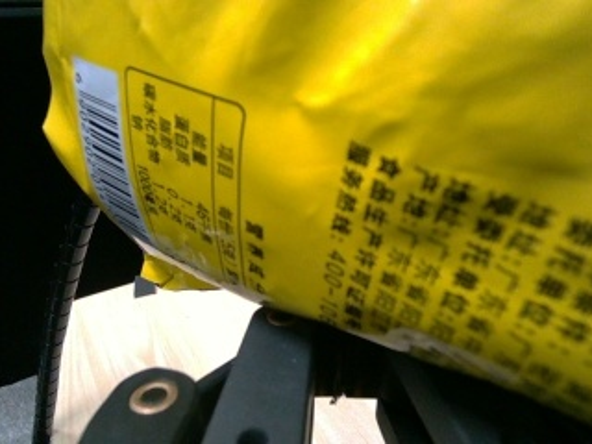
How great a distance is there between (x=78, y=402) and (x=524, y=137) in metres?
0.320

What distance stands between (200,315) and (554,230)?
1.145ft

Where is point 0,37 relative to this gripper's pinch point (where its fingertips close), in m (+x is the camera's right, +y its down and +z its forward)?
(-0.429, -0.270, 0.450)

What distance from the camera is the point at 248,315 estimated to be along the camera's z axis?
1.168 ft

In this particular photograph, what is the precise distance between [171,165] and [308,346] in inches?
1.47

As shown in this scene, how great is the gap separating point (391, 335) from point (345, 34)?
42 mm

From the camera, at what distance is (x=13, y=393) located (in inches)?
44.53

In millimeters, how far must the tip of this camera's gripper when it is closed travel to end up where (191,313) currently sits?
283

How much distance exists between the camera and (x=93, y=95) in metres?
0.066

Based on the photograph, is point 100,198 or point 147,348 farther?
point 147,348

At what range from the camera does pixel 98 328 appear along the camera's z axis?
0.354m

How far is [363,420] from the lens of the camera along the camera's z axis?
0.797ft

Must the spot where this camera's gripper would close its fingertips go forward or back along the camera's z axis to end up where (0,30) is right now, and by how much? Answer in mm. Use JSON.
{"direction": "forward", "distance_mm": 445}

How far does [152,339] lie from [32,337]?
2.495ft

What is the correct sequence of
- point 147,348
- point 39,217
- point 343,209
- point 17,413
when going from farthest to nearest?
1. point 17,413
2. point 39,217
3. point 147,348
4. point 343,209

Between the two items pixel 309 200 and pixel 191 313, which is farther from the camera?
pixel 191 313

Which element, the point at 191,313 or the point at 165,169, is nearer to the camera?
the point at 165,169

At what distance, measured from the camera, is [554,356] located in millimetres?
48

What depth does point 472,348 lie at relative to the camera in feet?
0.175

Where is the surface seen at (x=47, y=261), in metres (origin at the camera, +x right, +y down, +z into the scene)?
(-0.510, 0.082, 0.810)

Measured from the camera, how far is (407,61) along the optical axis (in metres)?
0.044

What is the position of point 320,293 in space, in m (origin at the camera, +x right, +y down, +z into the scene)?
(0.004, 0.011, 0.063)

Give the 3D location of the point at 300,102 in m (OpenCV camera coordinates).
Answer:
(0.001, -0.015, 0.051)

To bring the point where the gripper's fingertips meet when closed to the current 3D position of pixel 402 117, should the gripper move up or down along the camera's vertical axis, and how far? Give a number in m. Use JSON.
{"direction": "up", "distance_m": 0.018}

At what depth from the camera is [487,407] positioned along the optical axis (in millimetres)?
56

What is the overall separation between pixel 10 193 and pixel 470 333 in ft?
2.711

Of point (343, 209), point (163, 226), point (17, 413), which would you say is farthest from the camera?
point (17, 413)
